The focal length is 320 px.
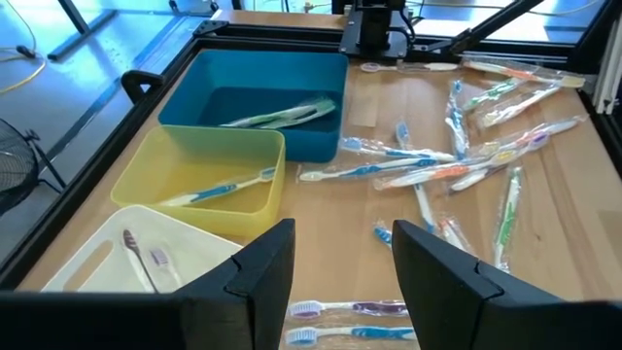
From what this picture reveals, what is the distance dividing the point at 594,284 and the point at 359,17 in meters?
0.597

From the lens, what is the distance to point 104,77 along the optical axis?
7.041 ft

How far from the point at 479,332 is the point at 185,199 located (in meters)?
0.394

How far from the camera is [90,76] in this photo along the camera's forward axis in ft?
7.089

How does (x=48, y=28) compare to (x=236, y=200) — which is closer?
(x=236, y=200)

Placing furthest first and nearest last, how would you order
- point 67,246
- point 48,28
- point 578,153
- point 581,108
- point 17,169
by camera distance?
point 48,28 → point 17,169 → point 581,108 → point 578,153 → point 67,246

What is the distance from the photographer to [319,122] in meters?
0.501

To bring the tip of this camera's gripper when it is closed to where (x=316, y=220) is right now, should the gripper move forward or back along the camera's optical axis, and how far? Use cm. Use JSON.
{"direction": "forward", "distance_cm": 28.6}

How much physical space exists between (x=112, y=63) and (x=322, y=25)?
2.205m

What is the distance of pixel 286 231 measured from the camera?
9.2cm

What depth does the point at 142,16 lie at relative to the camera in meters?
2.694

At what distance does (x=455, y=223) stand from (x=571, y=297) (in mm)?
132

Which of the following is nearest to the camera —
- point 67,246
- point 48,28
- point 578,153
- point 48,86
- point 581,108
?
point 67,246

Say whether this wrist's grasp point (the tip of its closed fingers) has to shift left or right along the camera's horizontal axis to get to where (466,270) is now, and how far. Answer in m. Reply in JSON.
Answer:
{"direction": "right", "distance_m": 0.024}

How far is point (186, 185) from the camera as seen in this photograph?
1.432 ft

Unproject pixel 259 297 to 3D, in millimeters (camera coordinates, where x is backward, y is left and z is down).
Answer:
(-63, 11, 24)

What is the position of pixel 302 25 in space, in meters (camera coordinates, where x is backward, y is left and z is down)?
(-0.687, 0.024, -0.334)

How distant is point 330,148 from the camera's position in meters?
0.425

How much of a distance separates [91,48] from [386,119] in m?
2.779

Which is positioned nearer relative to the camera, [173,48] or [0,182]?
[0,182]

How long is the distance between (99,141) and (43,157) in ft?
1.310

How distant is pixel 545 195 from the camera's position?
1.322ft

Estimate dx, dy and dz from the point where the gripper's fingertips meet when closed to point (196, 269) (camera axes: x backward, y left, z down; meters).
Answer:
(-0.249, 0.144, 0.086)

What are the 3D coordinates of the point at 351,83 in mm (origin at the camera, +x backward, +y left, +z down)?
(-569, -68, -172)

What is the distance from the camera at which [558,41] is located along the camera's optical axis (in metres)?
0.579

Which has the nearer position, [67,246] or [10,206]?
[67,246]

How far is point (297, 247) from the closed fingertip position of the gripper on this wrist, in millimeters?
273
